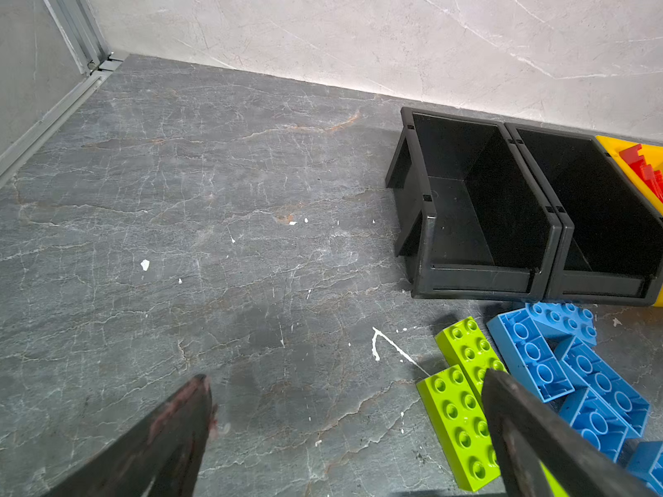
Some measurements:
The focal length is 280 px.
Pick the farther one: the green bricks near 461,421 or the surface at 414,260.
It would be the surface at 414,260.
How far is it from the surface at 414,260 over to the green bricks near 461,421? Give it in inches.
Close to 4.8in.
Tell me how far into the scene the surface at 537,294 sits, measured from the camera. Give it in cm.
The depth is 24.0cm.
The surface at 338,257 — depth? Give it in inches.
Roughly 10.8in.
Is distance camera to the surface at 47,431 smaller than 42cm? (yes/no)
Yes
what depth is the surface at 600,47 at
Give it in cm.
Around 40.6cm.
